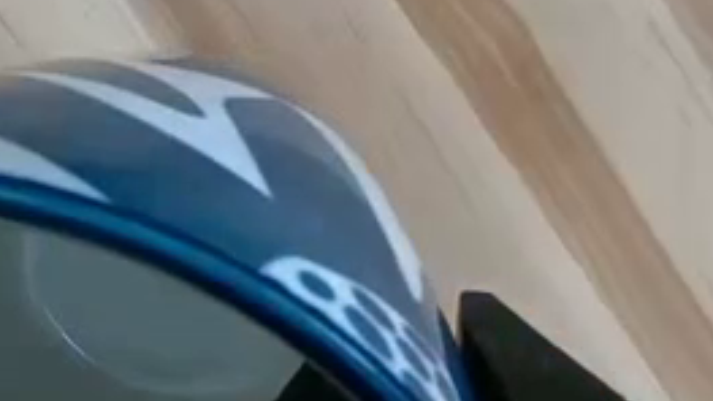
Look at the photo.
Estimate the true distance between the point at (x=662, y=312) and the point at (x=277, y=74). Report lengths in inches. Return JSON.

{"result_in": 3.8}

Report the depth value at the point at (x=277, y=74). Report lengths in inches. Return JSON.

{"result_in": 6.9}

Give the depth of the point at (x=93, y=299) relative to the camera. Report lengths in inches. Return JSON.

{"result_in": 6.0}

